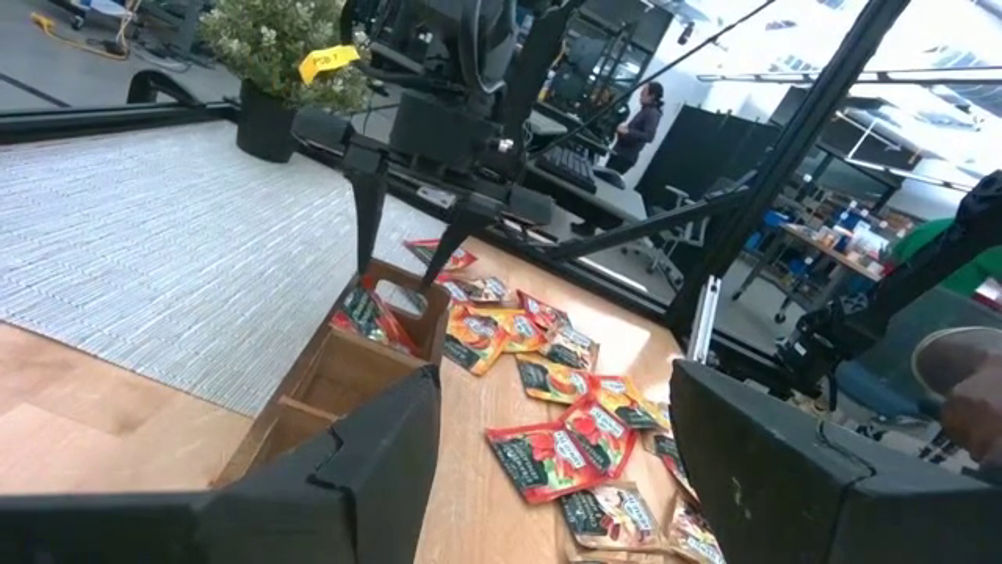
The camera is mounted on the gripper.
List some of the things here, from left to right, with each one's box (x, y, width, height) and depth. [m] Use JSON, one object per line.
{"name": "white woven placemat", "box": [0, 122, 443, 293], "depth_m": 0.383}
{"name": "wooden desk", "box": [0, 241, 679, 323], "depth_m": 0.237}
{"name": "green potted plant", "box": [202, 0, 164, 163], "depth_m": 0.527}
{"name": "red tea packet", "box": [443, 306, 66, 70], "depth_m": 0.468}
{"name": "red tea packet", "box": [476, 309, 69, 43], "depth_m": 0.526}
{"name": "red tea packet", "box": [487, 421, 116, 83], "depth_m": 0.360}
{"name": "red tea packet", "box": [517, 354, 72, 50], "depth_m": 0.469}
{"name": "red tea packet", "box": [517, 290, 53, 39], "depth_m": 0.594}
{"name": "black keyboard", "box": [535, 147, 62, 47], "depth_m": 1.232}
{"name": "red tea packet", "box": [540, 323, 60, 48], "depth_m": 0.548}
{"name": "red tea packet", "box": [559, 483, 110, 70], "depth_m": 0.338}
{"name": "red tea packet", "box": [560, 393, 77, 85], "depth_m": 0.420}
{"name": "red tea packet", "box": [590, 376, 80, 53], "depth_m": 0.500}
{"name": "red tea packet", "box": [643, 431, 55, 70], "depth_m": 0.468}

